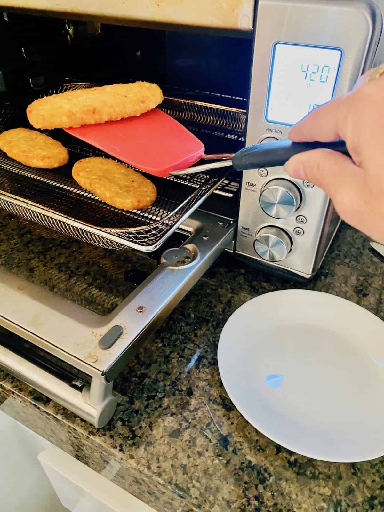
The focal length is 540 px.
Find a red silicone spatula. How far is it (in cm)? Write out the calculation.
Location: (145, 142)
Opposite edges: (65, 129), (204, 150)
Span in the image = √((204 - 65)² + (150 - 129)²) = 141 px
Physical span ≈ 11.3 cm
Distance from the camera = focal length × physical span / span in the image = 540 × 11.3 / 141 = 43.3 cm
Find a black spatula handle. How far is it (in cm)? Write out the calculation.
Location: (279, 153)
Opposite edges: (232, 160), (344, 143)
Span in the image = √((344 - 232)² + (160 - 143)²) = 113 px
Physical span ≈ 6.7 cm
Distance from the camera = focal length × physical span / span in the image = 540 × 6.7 / 113 = 32.0 cm
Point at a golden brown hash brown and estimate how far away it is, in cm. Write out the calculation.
Location: (94, 105)
Opposite edges: (28, 116), (162, 94)
Span in the image = √((162 - 28)² + (116 - 94)²) = 136 px
Physical span ≈ 11.3 cm
Distance from the camera = focal length × physical span / span in the image = 540 × 11.3 / 136 = 44.9 cm
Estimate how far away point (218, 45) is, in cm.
46.8
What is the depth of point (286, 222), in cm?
40.1
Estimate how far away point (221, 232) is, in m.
0.431
